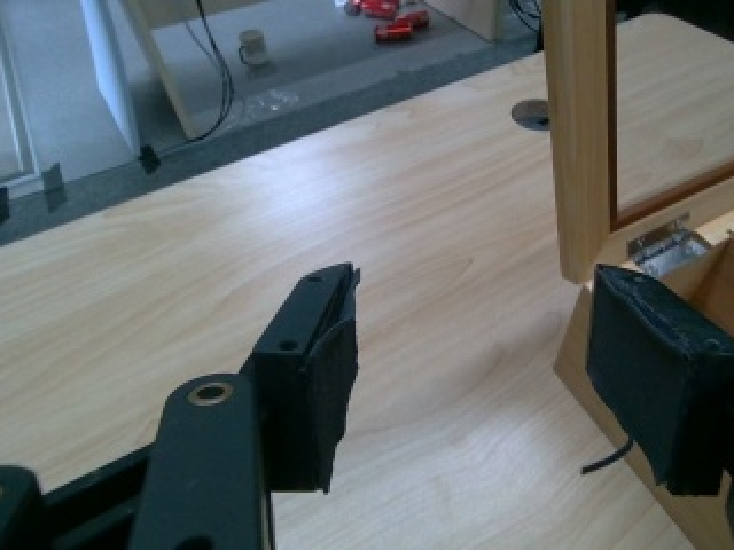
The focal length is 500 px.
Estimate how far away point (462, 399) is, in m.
0.258
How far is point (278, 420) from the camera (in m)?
0.073
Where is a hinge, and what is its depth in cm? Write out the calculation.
Position in the image: (668, 246)
Endpoints: (658, 229), (677, 266)
Size in pixels = √((677 - 658)² + (266 - 229)²) = 42 px
Actual size ≈ 1.8 cm
Distance = focal length × actual size / size in pixels = 500 × 1.8 / 42 = 21.4 cm
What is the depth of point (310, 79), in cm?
175.1
